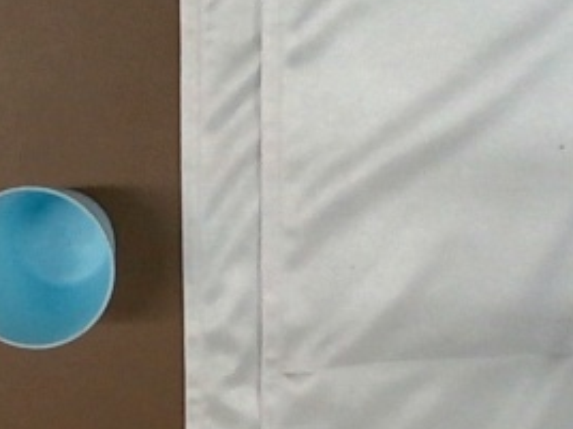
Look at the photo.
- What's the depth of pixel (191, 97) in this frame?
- 444 millimetres or so.
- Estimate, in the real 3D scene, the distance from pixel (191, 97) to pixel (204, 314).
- It comes to 120 millimetres.
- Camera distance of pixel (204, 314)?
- It's about 461 millimetres away.
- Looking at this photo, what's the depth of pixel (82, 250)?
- Approximately 449 millimetres.
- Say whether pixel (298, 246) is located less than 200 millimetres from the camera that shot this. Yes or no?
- No.
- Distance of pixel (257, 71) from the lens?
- Close to 446 millimetres.
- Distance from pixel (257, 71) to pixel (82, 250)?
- Roughly 136 millimetres.
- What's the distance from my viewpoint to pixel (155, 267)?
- Close to 456 millimetres.
